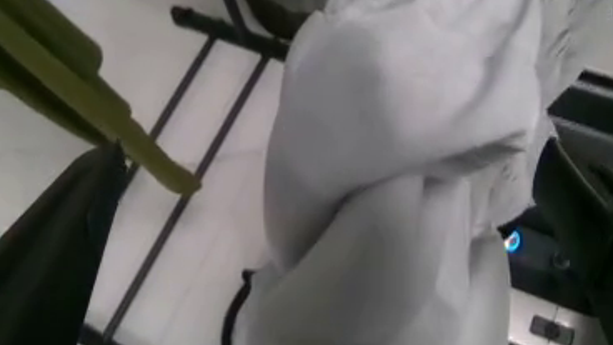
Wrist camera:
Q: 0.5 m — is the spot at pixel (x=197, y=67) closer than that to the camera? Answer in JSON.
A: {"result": false}
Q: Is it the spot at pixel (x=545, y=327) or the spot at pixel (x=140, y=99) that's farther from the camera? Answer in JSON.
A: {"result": "spot at pixel (x=140, y=99)"}
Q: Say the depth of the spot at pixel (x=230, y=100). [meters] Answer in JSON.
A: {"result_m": 1.22}
